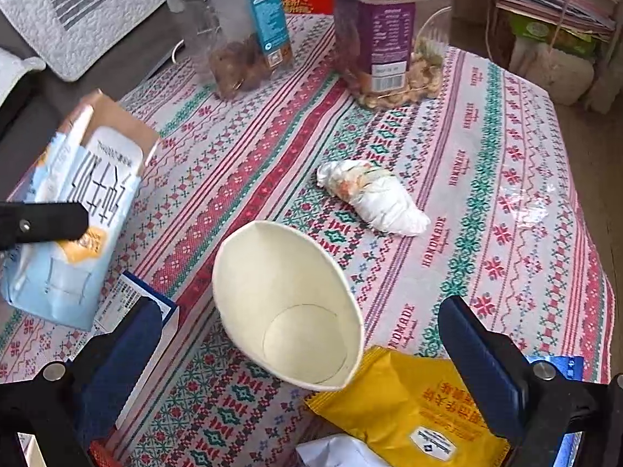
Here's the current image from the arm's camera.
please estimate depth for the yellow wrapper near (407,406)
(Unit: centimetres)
The depth is 15.1 cm.
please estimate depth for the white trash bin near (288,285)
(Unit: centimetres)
The depth is 15.9 cm.
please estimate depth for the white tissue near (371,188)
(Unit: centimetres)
The depth is 23.2 cm.
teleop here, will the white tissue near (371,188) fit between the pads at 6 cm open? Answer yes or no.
Yes.
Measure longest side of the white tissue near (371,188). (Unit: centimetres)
I'd say 8.6 cm.
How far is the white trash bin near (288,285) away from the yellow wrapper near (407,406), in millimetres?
That's roughly 93 mm.
